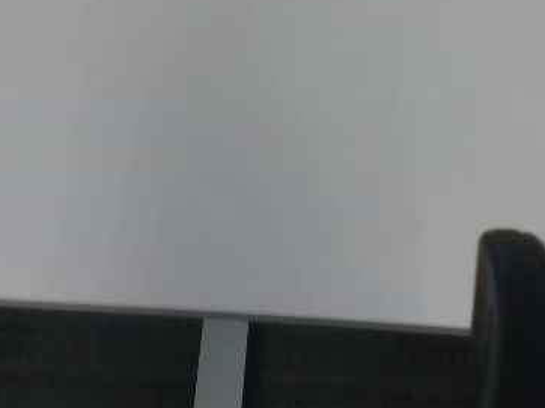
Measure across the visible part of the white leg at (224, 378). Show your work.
True size ≈ 6.0 cm
Endpoints: (198, 376), (243, 380)
Size in the image = √((243 − 198)² + (380 − 376)²) = 45 px
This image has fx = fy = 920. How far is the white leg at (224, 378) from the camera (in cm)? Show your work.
Depth = focal length × true size ÷ size in the image = 920 × 6.0 ÷ 45 = 122.7 cm
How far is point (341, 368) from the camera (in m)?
1.25
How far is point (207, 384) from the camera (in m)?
1.23
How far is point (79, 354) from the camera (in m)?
1.27
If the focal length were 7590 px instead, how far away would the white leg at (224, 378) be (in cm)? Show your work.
Depth = focal length × true size ÷ size in the image = 7590 × 6.0 ÷ 45 = 1012.0 cm
